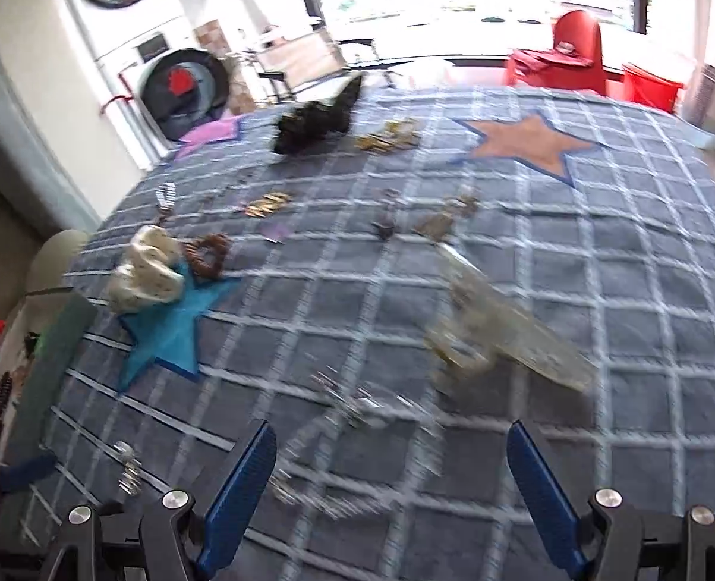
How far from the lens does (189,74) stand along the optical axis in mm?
1419

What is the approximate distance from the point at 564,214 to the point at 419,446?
17.9cm

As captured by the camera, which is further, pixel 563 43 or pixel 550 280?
pixel 563 43

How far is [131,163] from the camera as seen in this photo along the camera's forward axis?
3.624 ft

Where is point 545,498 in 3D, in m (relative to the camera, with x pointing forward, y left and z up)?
(0.072, -0.046, -0.051)

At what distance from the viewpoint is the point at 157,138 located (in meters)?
1.14

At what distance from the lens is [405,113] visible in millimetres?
377

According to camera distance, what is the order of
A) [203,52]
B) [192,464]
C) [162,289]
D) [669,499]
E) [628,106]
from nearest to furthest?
[669,499], [192,464], [162,289], [628,106], [203,52]

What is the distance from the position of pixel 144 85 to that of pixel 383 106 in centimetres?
152.0

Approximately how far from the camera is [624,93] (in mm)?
1146

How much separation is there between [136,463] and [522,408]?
223 millimetres

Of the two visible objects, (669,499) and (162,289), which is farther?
(162,289)

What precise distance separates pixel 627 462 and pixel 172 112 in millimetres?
1993

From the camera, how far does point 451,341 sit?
154 mm

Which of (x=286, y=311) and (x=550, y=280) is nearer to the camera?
(x=550, y=280)

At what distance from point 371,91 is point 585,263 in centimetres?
39.0

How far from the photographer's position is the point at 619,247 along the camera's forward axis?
0.19 metres

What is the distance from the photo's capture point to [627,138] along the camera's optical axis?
0.27 m

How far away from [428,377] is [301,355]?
7.2 centimetres

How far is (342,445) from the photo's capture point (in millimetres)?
160

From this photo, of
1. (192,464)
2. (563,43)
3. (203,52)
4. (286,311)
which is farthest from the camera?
(203,52)

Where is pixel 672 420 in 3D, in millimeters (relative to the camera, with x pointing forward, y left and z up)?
(117, -148, -57)

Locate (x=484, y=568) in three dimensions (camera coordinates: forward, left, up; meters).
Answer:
(0.108, -0.048, -0.109)
